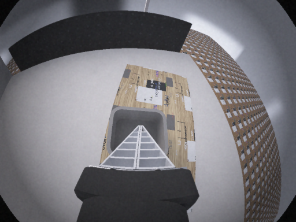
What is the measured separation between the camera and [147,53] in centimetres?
42.7

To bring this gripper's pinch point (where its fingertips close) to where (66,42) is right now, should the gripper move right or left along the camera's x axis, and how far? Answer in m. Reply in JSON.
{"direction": "left", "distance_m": 0.426}

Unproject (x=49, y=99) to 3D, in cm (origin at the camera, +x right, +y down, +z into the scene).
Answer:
(-32.0, -3.7, 23.8)

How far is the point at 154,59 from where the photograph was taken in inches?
16.24

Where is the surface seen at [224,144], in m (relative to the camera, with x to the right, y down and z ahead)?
(0.261, 0.115, 0.282)

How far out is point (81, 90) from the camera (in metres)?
0.276

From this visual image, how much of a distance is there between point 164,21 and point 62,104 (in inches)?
22.86

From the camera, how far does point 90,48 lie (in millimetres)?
457

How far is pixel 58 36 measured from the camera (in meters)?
0.304

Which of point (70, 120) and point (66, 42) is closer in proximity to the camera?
point (70, 120)

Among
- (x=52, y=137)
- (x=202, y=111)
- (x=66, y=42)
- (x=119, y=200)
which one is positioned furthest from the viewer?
(x=66, y=42)

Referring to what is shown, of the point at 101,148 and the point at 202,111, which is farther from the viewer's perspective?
the point at 202,111

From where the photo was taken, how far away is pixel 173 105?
0.311m

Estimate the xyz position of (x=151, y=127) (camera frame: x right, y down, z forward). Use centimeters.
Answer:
(0.8, 4.1, 26.2)

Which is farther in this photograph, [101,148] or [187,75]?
[187,75]

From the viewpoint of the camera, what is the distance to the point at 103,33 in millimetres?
401

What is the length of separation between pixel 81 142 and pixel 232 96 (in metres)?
2.345

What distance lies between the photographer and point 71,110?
24.2 centimetres

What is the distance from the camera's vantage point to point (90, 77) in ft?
1.009

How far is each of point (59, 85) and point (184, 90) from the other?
1.454ft

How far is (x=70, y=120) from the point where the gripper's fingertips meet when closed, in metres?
0.208

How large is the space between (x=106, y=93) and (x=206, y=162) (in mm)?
348

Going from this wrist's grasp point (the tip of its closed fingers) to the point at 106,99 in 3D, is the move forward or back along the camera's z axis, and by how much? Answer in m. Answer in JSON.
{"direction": "forward", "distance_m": 0.122}

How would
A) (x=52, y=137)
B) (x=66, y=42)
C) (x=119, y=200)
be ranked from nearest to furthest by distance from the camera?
(x=119, y=200), (x=52, y=137), (x=66, y=42)

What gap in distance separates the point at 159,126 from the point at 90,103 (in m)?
0.197

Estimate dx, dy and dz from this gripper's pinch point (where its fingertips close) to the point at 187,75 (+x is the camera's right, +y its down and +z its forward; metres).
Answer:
(0.176, -0.172, 0.245)

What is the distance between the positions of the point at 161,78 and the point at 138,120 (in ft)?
0.594
